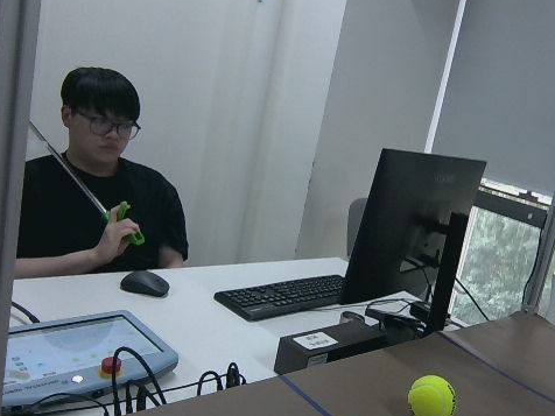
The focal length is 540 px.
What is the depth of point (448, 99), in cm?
294.5
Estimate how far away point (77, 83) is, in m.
1.323
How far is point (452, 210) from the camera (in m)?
1.316
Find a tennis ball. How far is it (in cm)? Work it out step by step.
Pixel: (433, 401)
Endpoints: (408, 401), (455, 401)
Apparent span = 455 - 408 = 47 px
Physical span ~ 6.4 cm
Distance from the camera = focal length * physical span / apparent span = 540 * 6.4 / 47 = 73.5 cm
